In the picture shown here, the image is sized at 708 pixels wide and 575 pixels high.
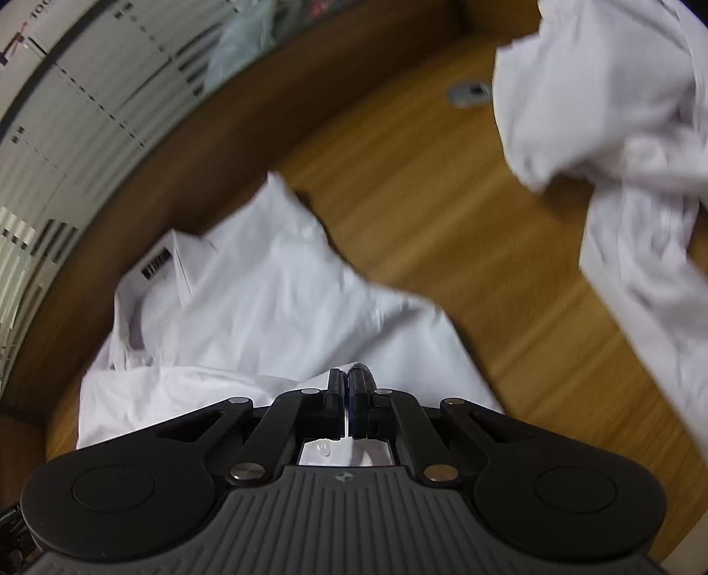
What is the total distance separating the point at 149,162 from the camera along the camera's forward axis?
351 millimetres

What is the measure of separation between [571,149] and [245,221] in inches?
13.05

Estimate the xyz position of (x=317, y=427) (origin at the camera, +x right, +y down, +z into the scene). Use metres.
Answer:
(-0.009, 0.043, 0.102)

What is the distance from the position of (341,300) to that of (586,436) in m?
0.217

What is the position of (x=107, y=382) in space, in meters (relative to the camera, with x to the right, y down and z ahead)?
(-0.334, 0.126, 0.371)

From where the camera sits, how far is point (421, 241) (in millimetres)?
286

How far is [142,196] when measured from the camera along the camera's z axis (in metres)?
0.377

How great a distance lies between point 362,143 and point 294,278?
0.202 meters

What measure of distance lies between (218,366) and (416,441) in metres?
0.253

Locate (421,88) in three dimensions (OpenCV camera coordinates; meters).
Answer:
(0.109, -0.287, 0.394)

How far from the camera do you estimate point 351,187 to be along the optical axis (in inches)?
13.91

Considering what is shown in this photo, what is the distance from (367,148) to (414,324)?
0.241 metres

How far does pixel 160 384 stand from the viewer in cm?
31.5

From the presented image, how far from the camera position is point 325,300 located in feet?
0.915

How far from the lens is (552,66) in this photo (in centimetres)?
19.5

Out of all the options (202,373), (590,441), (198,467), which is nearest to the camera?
(198,467)

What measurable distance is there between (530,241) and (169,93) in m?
0.468

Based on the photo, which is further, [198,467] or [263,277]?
[263,277]

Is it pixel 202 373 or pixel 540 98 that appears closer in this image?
pixel 540 98

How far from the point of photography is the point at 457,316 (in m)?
0.243

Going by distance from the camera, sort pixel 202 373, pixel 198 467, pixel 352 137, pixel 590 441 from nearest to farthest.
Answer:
pixel 198 467, pixel 590 441, pixel 202 373, pixel 352 137

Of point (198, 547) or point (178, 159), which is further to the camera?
point (178, 159)

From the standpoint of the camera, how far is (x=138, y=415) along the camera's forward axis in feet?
1.031
